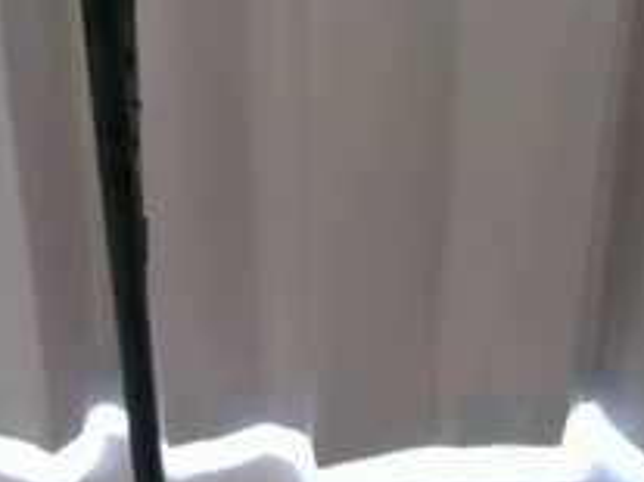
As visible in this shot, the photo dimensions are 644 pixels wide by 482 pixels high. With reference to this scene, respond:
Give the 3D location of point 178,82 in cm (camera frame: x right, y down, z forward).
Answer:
(-15.7, -16.9, 110.5)

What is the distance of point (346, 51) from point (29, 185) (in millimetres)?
381

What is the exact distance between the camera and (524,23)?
107.2 centimetres

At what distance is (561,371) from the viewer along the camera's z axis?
1.265 meters

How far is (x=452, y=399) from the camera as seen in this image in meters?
1.287

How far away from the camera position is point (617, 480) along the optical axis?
49.00 inches

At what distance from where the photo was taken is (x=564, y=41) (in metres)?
1.084

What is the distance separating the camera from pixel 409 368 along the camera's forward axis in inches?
49.65

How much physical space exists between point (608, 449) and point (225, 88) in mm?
651

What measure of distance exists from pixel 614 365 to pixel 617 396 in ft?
0.136

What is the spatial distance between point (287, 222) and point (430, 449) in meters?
0.350

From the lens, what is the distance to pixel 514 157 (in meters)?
1.138

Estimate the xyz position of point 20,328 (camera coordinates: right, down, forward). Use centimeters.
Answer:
(-36.8, 10.6, 119.9)

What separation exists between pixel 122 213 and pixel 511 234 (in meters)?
0.633

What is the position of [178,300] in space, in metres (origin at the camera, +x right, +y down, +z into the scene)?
(-0.176, 0.073, 1.216)

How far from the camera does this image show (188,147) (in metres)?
1.142

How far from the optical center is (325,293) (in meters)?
1.191
